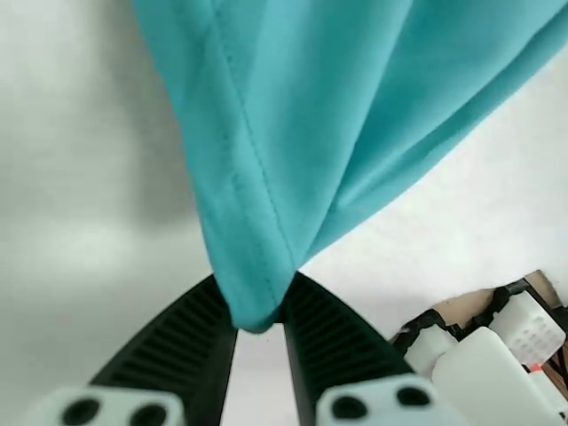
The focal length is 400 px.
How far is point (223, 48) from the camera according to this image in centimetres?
9.6

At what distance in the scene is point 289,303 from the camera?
0.110 meters

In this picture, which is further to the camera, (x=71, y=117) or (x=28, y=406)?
(x=28, y=406)

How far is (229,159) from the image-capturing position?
0.338ft

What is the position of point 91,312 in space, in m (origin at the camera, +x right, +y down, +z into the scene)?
(-0.078, 0.040, 0.163)

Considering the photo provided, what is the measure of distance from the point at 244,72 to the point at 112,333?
0.130 metres

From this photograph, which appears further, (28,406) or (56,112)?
(28,406)

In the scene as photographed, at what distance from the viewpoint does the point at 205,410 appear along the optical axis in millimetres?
83

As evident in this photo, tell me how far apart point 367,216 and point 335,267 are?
0.119 feet

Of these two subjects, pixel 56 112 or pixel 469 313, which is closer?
pixel 56 112

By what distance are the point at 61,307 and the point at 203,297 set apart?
83mm

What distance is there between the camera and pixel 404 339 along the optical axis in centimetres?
23.1

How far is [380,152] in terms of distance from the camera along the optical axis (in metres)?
0.128

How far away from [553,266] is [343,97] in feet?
0.625

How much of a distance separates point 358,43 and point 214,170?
5.0 cm

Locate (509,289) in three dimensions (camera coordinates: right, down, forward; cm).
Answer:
(12.9, 4.4, 23.0)

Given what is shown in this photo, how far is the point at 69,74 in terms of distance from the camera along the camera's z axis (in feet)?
0.365

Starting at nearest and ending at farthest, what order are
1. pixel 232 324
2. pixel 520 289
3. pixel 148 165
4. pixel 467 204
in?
pixel 232 324 < pixel 148 165 < pixel 467 204 < pixel 520 289

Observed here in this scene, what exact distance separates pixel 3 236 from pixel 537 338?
27.1 centimetres

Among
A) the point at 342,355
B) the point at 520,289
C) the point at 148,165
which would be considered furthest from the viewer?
the point at 520,289

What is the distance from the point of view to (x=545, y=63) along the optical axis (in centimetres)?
14.3

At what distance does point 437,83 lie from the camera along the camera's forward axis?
0.398 ft

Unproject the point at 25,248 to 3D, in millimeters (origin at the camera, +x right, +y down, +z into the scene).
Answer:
(-89, 12, 139)
